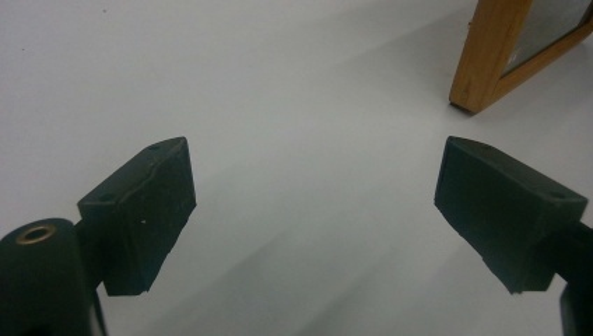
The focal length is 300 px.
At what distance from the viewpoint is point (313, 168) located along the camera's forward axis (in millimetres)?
155

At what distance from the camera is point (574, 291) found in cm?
6.0

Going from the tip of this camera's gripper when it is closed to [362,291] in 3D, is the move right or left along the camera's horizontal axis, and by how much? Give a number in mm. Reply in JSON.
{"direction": "right", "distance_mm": 21}

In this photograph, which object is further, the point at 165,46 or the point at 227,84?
the point at 165,46

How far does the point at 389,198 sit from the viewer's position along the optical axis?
14.6cm

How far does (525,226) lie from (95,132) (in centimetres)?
18.5

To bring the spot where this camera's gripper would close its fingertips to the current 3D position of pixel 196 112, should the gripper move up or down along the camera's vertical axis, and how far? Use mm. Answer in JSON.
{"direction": "up", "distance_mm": 27}

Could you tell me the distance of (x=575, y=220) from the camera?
0.066m

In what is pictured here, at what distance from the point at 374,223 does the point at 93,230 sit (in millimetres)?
108

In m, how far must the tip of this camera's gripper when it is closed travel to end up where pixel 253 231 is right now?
0.045

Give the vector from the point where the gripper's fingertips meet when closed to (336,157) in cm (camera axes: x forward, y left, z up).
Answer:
(5.3, -1.6, 0.1)

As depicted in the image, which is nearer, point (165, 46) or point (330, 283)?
point (330, 283)

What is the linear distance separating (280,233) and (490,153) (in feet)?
0.273

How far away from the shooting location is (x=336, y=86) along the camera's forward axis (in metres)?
0.199

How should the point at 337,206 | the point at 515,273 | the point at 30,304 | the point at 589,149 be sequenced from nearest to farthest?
the point at 30,304 < the point at 515,273 < the point at 337,206 < the point at 589,149

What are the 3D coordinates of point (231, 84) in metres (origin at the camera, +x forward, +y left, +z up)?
(0.192, 0.041, 0.053)

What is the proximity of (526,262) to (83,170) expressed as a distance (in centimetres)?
17.3

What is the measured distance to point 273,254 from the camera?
0.125 meters

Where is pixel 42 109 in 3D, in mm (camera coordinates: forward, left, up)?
(166, 140, 32)

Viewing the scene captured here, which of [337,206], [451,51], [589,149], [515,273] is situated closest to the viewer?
[515,273]

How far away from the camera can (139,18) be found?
0.235m

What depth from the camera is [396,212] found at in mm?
142

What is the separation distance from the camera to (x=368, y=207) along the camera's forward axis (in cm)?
14.2

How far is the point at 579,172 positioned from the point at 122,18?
1.053 feet

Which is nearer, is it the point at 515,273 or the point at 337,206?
the point at 515,273

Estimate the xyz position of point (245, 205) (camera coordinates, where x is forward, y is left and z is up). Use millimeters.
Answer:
(138, 23, -17)

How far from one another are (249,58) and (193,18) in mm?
71
